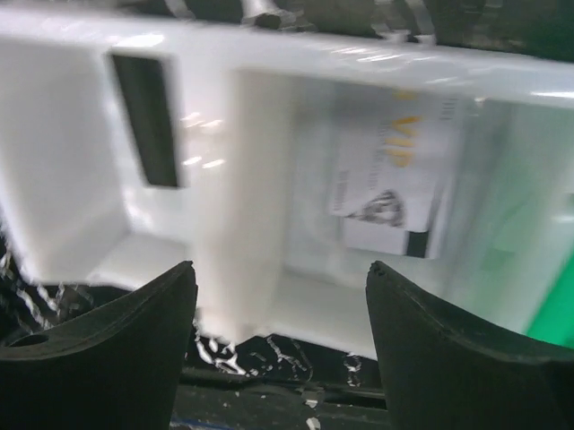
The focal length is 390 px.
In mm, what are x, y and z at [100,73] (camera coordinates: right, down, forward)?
(-109, -83, 225)

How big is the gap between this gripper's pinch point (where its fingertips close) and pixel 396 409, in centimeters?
6.3

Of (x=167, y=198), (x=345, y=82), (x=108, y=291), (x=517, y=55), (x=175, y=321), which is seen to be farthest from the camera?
(x=108, y=291)

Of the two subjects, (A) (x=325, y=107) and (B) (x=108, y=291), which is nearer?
(A) (x=325, y=107)

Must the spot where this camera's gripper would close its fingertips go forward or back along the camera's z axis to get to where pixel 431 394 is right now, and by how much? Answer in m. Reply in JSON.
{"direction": "back", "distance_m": 0.065}

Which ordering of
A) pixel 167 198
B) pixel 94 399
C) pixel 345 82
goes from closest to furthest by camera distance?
pixel 94 399 → pixel 345 82 → pixel 167 198

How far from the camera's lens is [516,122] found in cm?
17.3

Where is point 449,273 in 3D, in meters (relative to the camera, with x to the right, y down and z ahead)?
(0.093, 0.034, 0.222)

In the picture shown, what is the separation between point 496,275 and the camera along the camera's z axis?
0.214 m

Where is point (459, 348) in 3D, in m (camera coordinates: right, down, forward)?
(0.032, 0.025, 0.072)

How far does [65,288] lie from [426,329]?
1.188 ft

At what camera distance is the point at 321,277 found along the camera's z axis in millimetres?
252

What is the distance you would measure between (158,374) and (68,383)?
47 millimetres

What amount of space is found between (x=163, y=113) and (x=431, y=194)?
0.515 feet

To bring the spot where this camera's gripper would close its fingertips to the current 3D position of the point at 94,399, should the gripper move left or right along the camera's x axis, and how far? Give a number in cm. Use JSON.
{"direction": "left", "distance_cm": 3.3}

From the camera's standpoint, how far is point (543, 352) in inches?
2.55

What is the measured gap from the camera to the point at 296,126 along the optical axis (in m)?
0.202

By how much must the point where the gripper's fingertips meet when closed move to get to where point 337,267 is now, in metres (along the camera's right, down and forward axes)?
(0.034, 0.012, 0.094)

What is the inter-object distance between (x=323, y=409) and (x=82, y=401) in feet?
1.013

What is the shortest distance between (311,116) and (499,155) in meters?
0.092

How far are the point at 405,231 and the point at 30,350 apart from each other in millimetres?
188

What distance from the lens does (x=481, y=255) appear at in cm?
21.1

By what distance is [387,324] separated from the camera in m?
0.118

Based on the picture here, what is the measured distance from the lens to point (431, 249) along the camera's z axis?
21.8cm

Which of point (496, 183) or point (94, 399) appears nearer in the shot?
point (94, 399)

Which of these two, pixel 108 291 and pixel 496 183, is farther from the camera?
pixel 108 291

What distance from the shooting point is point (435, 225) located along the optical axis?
0.210m
